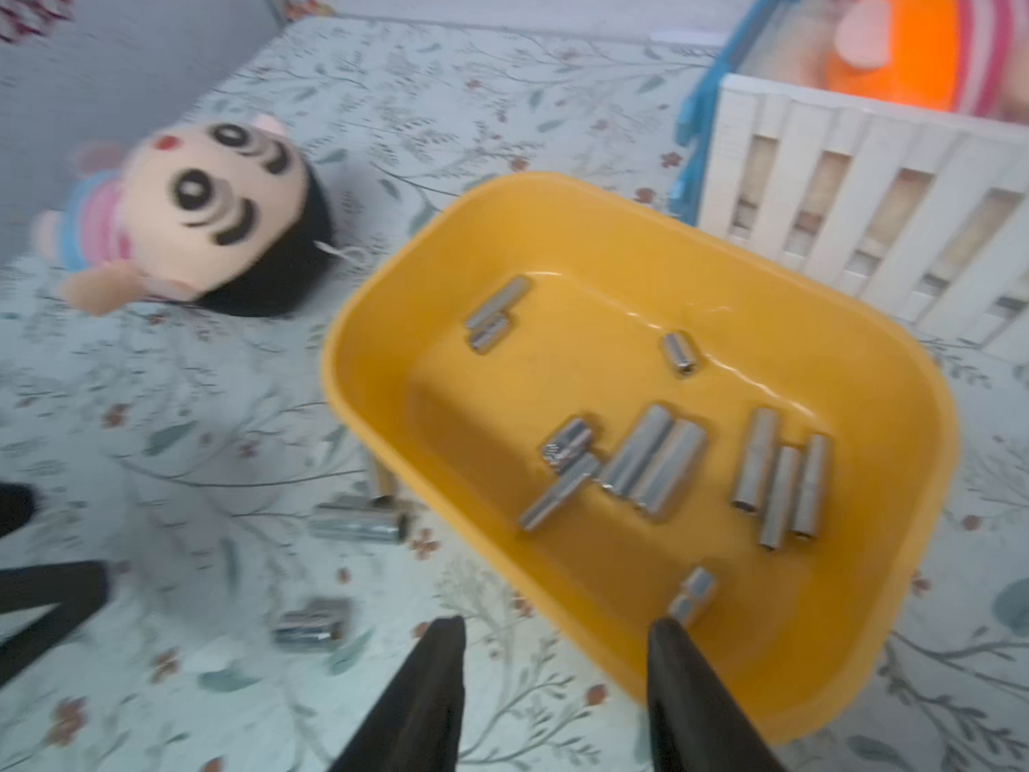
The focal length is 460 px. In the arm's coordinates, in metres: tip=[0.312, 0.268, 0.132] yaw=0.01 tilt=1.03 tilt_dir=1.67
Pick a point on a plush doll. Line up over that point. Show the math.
Plush doll: pixel (204, 224)
Where the gripper would land: (580, 663)
Offset right in the picture ≈ -0.200 m
Offset up in the picture ≈ 0.195 m
Picture right, in the arm's axes = (cos(yaw), sin(yaw)) = (cos(0.01), sin(0.01)) = (1.000, 0.010)
Picture up, in the arm's axes = (-sin(yaw), cos(yaw)) = (-0.010, 1.000)
Move = offset right × picture right + offset up × picture up = -0.200 × (1.000, 0.010) + 0.195 × (-0.010, 1.000) = (-0.202, 0.193) m
Goal = tip + move = (0.312, 0.268) + (-0.202, 0.193) = (0.110, 0.461) m
Length of the move = √((-0.202)² + 0.193²) = 0.279 m
Lined up to begin with (within 0.02 m)? 0.279 ≥ 0.02, so no
